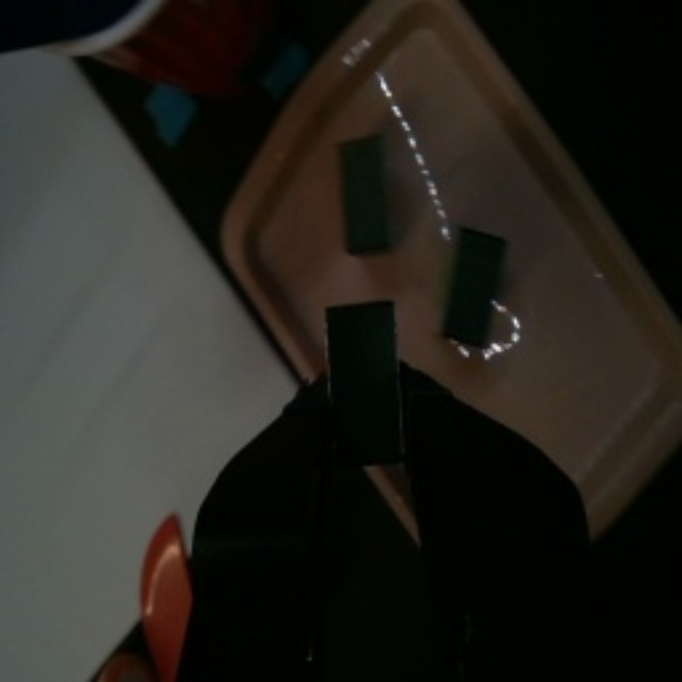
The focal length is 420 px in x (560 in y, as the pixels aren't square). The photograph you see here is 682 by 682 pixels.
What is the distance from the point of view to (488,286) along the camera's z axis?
0.566 ft

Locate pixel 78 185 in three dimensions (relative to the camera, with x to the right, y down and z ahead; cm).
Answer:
(-15.4, -6.9, 24.0)

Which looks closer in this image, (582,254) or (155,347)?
(582,254)

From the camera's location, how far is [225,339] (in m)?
0.23

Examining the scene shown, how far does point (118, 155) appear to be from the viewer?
0.23 metres

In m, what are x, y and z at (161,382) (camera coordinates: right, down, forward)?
(-0.106, 0.017, 0.241)

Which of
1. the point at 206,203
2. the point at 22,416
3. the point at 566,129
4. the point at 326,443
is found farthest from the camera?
the point at 22,416

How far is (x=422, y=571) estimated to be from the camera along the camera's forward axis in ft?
0.75

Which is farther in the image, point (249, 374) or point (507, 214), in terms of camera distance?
point (249, 374)

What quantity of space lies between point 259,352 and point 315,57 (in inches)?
4.72

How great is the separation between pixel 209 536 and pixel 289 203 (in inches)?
6.69

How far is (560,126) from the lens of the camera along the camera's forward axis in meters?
0.20

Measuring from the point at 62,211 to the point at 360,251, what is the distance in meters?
0.18

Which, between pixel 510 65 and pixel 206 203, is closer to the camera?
pixel 510 65

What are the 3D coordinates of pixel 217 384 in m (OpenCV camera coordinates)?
(-0.072, 0.018, 0.236)

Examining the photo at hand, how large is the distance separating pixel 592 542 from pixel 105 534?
0.28 m

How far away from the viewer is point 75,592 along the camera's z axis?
0.864 feet

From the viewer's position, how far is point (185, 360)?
23.8 cm

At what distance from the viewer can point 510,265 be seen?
0.21 metres

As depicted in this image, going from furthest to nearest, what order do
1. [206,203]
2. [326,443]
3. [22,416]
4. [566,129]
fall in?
[22,416] > [206,203] > [566,129] > [326,443]

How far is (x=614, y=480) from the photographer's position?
0.20 m

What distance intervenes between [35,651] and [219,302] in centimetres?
21.9

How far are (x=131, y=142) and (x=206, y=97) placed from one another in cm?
4.8
